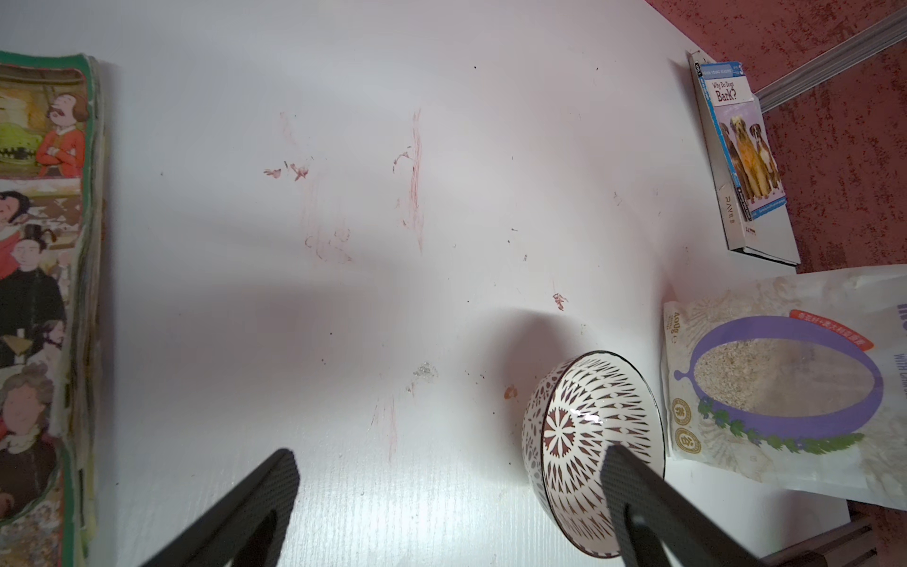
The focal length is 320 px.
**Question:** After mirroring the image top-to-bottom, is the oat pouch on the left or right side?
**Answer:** Right

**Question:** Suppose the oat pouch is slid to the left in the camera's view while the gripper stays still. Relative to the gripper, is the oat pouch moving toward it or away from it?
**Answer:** Toward it

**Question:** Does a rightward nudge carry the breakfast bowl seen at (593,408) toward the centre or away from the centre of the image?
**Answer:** Away from the centre

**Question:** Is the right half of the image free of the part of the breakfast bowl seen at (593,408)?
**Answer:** No

